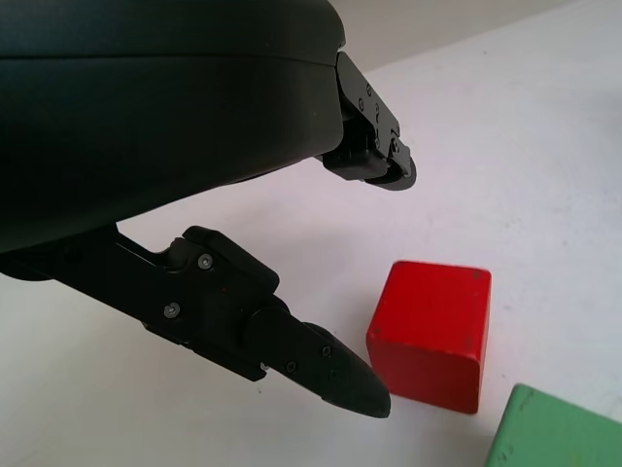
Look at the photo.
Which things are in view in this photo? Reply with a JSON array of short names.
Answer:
["black gripper", "red block", "green block", "white surface"]
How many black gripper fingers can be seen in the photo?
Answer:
Two
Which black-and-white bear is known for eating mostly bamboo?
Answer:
The giant panda
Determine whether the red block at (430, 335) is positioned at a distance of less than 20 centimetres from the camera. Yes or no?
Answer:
yes
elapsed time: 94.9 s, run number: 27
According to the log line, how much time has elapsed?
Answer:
The elapsed time is 94.9 s.
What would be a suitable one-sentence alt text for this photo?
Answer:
A black robotic gripper reaches over a white surface with a red block and part of a green block on it.
